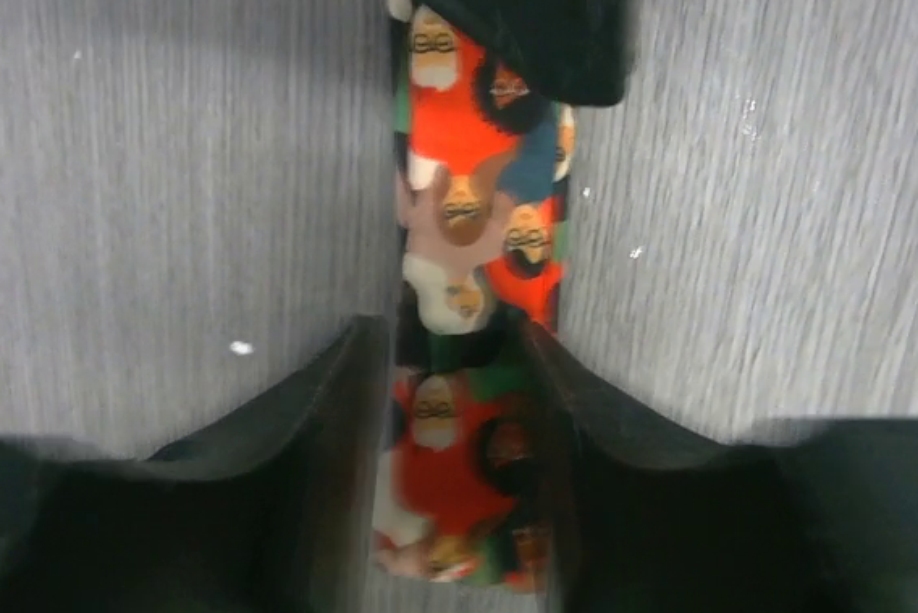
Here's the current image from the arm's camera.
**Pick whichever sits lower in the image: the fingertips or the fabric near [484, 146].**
the fingertips

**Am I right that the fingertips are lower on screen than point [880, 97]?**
yes

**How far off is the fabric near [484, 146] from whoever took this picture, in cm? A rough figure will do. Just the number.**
13

